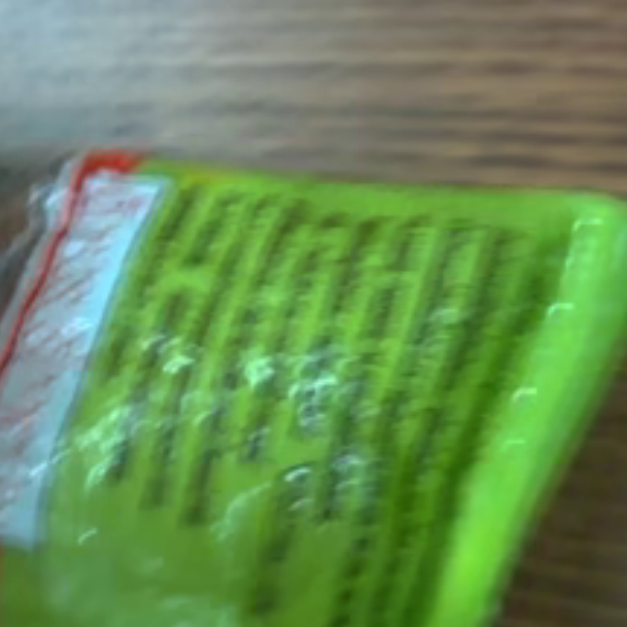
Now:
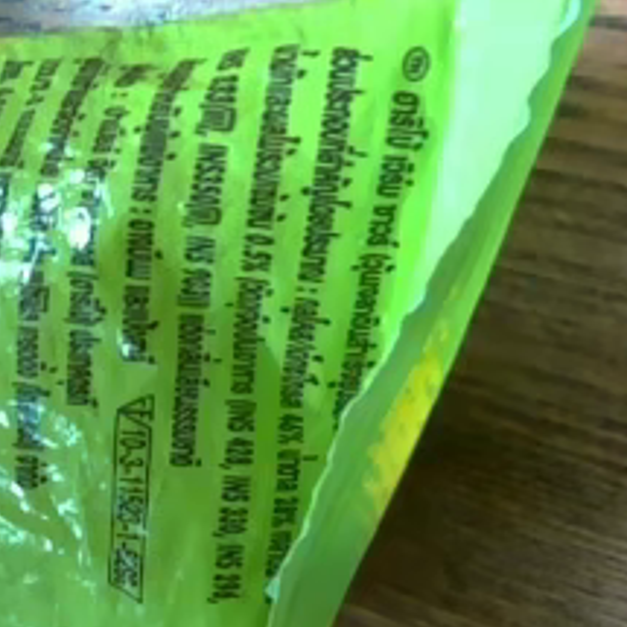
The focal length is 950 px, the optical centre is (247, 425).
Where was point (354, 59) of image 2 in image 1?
moved
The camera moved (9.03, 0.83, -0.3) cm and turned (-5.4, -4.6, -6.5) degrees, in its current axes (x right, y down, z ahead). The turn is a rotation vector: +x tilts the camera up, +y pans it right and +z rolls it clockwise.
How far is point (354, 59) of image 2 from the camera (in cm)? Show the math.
Same point in image 1: it moved, so can't triangulate
Depth ≈ 7.9 cm
